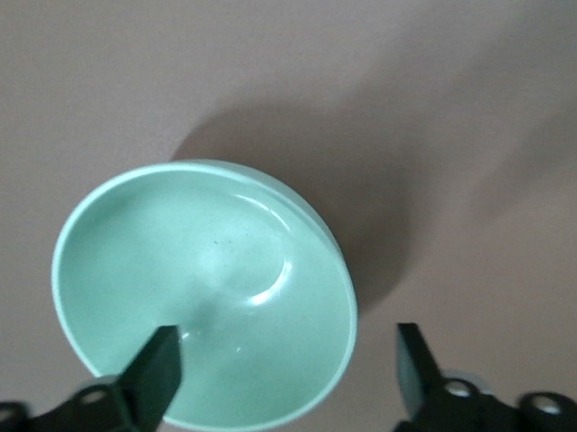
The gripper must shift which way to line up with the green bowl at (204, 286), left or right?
left
